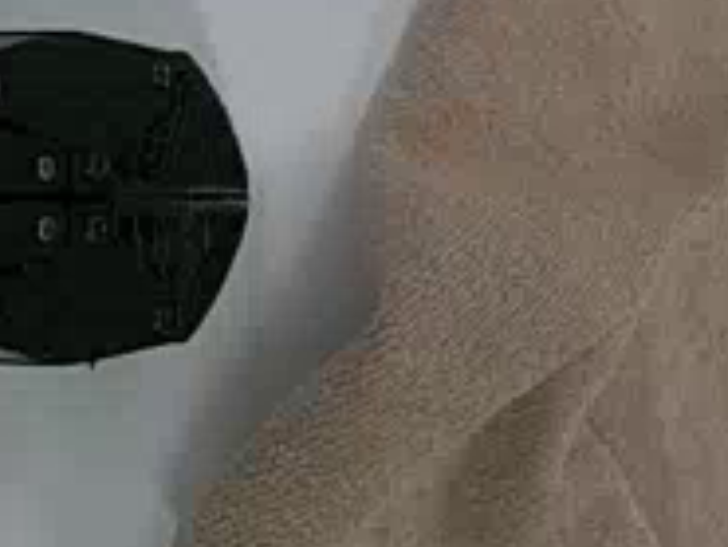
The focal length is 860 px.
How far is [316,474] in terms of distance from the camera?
0.751 ft

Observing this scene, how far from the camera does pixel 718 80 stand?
0.296m

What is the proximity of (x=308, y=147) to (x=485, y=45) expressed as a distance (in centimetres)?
6.2

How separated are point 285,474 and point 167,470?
32 millimetres

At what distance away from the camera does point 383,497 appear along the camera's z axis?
0.234 m

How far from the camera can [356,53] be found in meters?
0.246

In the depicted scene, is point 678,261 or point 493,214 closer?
point 493,214

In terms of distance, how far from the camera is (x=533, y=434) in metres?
0.257

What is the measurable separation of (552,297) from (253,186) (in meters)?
0.089

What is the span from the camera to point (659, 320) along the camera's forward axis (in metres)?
0.298

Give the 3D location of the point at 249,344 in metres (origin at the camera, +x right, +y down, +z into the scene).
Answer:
(-0.029, 0.019, 0.244)

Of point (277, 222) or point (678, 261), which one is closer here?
point (277, 222)

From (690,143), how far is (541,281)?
87 mm

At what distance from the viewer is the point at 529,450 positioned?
10.14 inches

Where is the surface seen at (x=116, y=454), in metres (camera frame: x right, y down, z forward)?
(-0.060, 0.044, 0.232)

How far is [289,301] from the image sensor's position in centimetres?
24.7

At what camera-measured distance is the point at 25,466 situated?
22.3 centimetres

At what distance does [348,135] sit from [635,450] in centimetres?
15.2

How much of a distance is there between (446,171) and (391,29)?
1.78 inches

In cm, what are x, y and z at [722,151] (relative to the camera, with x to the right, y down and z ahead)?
(12.6, -4.3, 28.4)

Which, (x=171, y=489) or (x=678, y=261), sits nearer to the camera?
(x=171, y=489)
